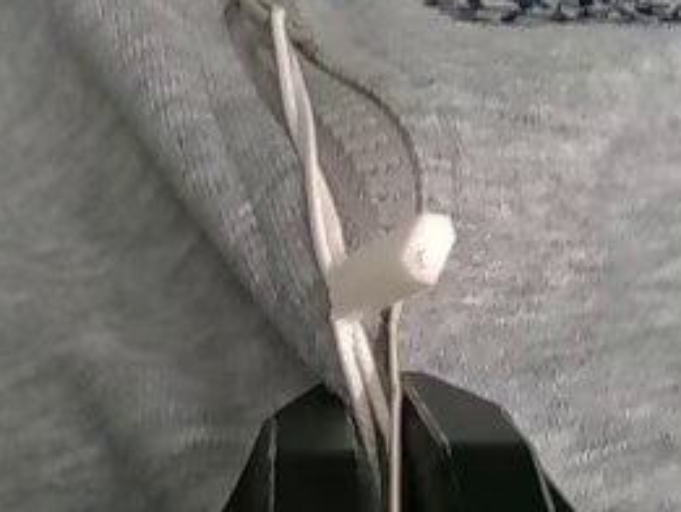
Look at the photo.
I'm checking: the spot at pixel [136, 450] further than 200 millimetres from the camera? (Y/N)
N
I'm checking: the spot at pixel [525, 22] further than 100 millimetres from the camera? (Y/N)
Y
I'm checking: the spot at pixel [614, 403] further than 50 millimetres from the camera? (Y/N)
Y
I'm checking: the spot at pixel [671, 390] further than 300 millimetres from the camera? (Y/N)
N
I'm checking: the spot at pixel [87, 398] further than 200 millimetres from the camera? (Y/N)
N
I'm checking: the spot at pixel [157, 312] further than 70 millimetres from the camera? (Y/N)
Y
